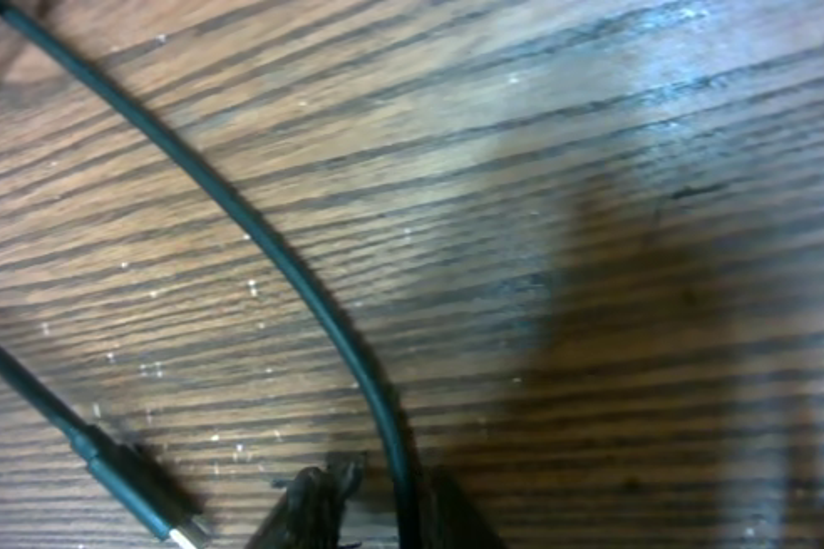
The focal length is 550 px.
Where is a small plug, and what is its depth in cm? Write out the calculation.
Position in the image: (123, 469)
Edge pixels: (84, 430), (203, 546)
Span in the image = sqrt((203 - 84)**2 + (546 - 430)**2) = 166 px
Actual span ~ 3.5 cm
Depth = focal length * actual span / span in the image = 550 * 3.5 / 166 = 11.6 cm
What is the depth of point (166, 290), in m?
0.112
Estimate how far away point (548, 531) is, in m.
0.092
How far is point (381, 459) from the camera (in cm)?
10.1
